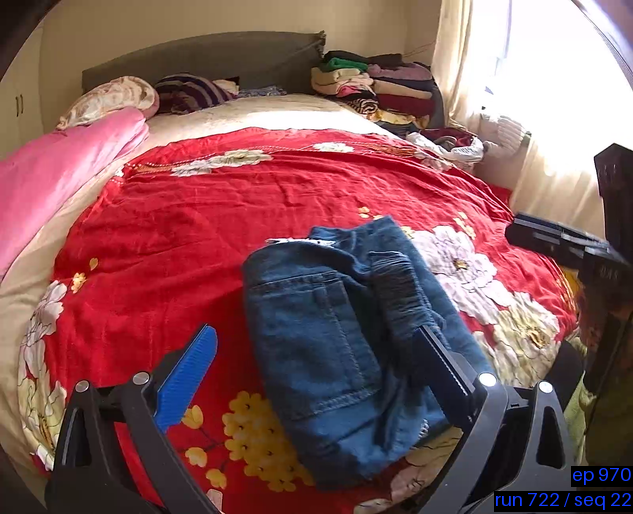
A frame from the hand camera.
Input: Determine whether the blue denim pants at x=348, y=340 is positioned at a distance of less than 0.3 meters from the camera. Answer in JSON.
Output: {"answer": true}
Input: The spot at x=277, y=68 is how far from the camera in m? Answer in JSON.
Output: {"answer_m": 1.504}
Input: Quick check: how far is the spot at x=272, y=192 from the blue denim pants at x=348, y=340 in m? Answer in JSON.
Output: {"answer_m": 0.268}
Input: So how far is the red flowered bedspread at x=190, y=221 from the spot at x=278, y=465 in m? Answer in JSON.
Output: {"answer_m": 0.285}
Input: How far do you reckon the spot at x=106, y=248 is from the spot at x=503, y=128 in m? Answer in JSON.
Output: {"answer_m": 1.992}
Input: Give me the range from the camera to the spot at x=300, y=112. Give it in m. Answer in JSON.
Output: {"answer_m": 0.941}
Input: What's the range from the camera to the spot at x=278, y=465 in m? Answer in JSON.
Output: {"answer_m": 0.126}
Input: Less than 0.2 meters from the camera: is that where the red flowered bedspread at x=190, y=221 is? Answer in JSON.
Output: {"answer": false}
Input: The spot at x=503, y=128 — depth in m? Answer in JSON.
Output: {"answer_m": 1.092}
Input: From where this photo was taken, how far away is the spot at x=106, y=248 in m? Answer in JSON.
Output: {"answer_m": 0.235}
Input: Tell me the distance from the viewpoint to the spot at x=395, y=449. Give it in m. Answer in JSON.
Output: {"answer_m": 0.110}
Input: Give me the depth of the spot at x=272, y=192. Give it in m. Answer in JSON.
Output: {"answer_m": 0.354}
